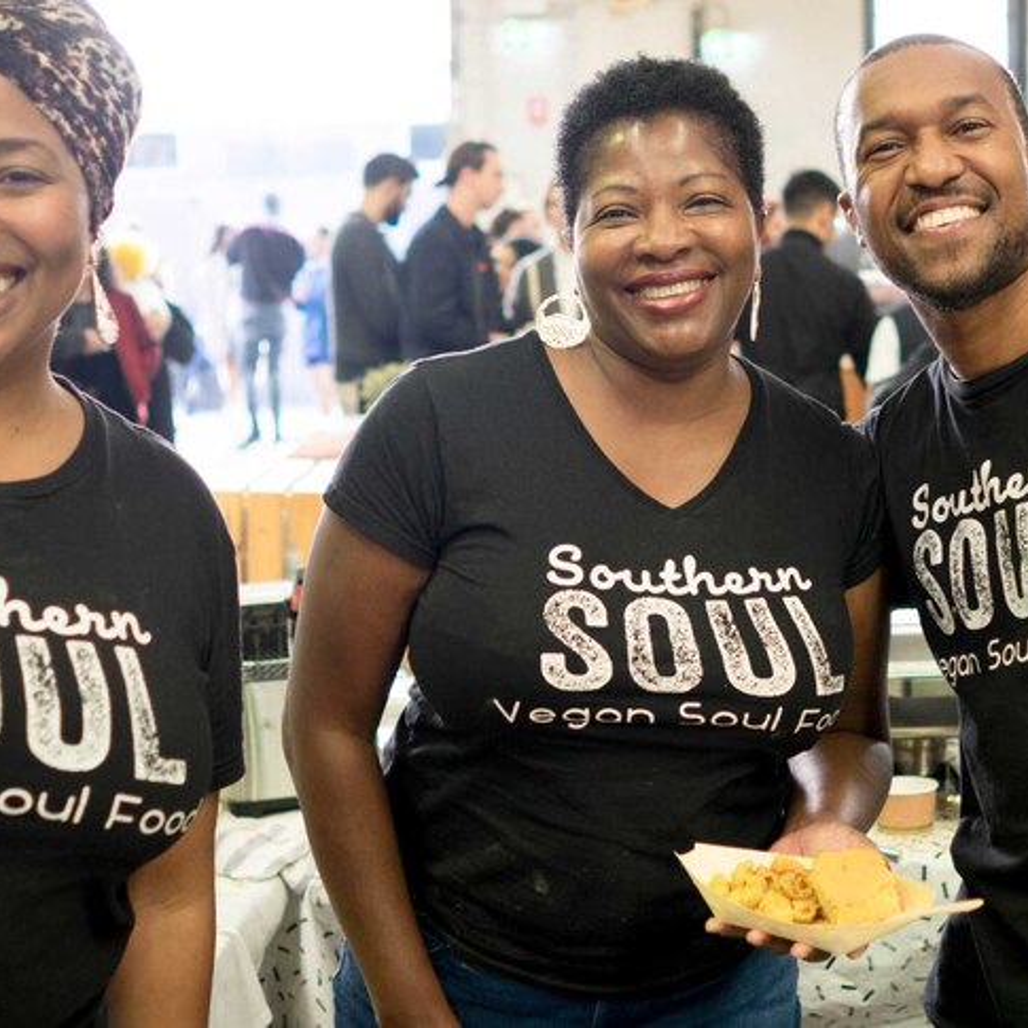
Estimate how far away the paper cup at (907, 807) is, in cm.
248.6
